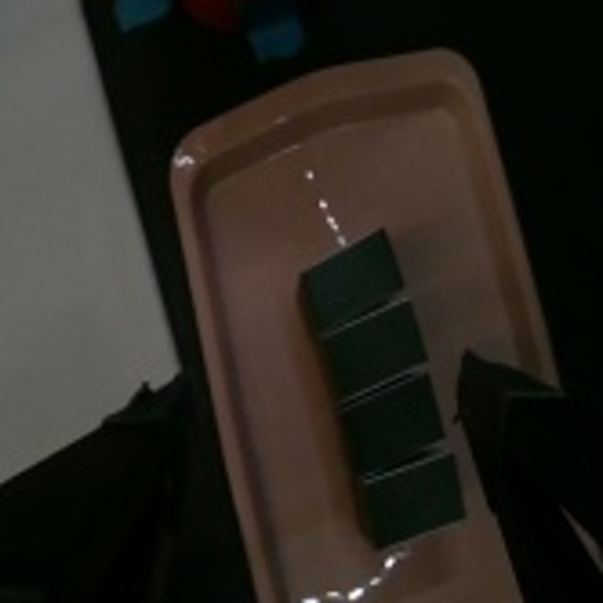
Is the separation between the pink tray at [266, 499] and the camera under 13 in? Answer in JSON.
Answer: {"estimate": true}
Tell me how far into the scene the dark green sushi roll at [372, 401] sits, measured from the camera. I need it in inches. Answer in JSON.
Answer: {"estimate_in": 9.2}
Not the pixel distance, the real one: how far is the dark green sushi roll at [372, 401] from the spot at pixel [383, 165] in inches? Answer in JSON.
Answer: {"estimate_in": 3.5}
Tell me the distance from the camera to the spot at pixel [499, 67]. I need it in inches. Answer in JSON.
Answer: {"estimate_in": 11.3}
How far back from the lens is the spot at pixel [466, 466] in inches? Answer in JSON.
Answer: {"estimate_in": 10.3}
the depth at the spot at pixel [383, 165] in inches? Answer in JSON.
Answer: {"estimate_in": 10.7}
